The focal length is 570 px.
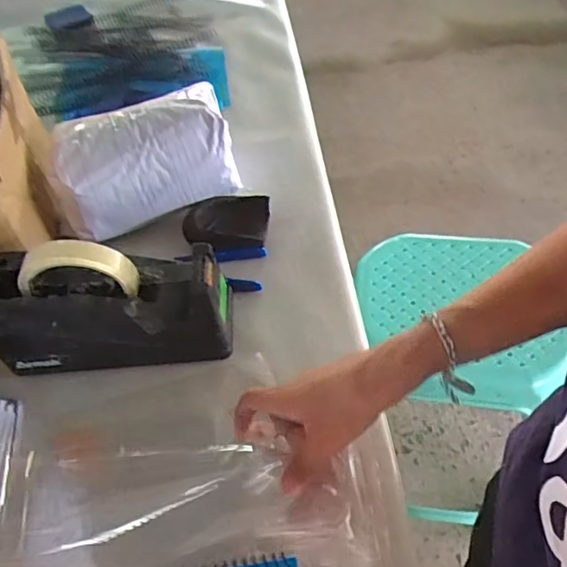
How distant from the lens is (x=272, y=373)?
50.8 cm

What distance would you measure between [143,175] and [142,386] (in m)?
0.203

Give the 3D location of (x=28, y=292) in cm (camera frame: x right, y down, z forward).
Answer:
(-20.6, 0.7, 46.3)

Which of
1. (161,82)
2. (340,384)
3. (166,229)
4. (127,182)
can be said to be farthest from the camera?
(161,82)

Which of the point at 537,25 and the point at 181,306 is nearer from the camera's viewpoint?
the point at 181,306

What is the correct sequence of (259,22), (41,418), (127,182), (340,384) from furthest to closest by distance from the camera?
(259,22), (127,182), (41,418), (340,384)

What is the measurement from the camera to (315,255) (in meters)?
0.583

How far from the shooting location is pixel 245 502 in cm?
41.8

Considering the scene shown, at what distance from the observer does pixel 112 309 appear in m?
0.471

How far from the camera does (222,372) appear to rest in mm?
511

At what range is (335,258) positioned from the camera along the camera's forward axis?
579 millimetres

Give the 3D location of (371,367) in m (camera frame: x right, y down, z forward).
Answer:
(0.057, 0.055, 0.372)

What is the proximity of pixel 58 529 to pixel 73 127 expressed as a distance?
14.39 inches

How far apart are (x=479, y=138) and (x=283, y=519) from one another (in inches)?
65.05

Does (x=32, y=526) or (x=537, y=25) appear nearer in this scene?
(x=32, y=526)

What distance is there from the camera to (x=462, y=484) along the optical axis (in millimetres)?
1220

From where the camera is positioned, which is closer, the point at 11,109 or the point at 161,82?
the point at 11,109

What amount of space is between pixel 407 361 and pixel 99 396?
0.922 feet

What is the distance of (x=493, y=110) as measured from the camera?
185.9 centimetres

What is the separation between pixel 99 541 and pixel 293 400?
0.164m

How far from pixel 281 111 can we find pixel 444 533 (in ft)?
2.945

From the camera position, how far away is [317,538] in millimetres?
421

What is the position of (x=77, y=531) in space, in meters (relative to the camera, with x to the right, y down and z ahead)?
(-0.156, 0.188, 0.433)
